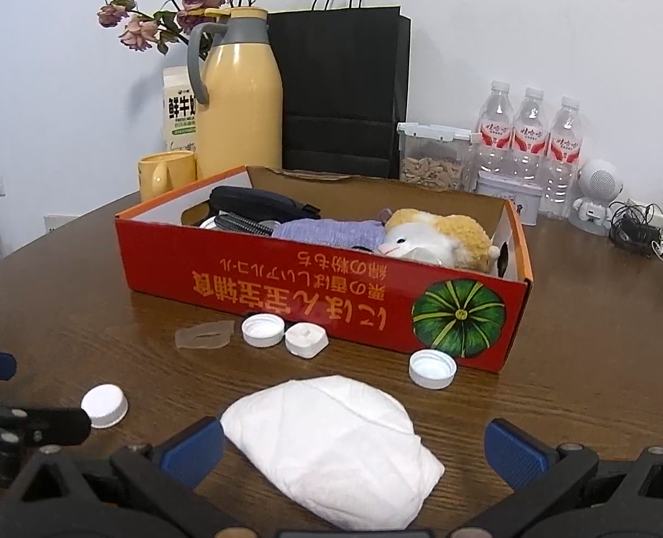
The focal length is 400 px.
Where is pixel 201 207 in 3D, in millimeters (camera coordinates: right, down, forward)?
(-142, -70, 420)

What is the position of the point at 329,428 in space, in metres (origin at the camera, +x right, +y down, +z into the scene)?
(-0.002, 0.080, 0.190)

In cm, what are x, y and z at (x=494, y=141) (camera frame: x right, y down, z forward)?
(27.1, -22.6, 62.3)

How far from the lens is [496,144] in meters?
0.623

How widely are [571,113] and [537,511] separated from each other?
2.343ft

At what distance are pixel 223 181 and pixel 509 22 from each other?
0.567 meters

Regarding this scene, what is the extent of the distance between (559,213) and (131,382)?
702 millimetres

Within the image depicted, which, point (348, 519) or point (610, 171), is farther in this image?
point (610, 171)

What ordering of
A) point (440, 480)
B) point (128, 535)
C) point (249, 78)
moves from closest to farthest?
point (128, 535), point (440, 480), point (249, 78)

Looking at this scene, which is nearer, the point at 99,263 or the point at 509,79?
the point at 99,263

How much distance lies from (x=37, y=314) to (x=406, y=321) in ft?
1.096

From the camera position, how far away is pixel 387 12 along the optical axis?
0.538 m

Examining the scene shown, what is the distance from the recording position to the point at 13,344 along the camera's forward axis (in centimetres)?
26.2

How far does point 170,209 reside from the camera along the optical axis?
1.232 feet

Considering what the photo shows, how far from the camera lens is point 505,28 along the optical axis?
57.7 centimetres

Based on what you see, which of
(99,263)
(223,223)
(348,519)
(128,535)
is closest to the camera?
(128,535)

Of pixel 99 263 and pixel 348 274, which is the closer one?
pixel 348 274

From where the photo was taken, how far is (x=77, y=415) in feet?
0.509

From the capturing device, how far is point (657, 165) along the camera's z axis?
556mm

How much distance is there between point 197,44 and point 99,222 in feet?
0.977

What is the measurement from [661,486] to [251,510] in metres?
0.163

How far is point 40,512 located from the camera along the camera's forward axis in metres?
0.048

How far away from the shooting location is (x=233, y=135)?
0.565 meters
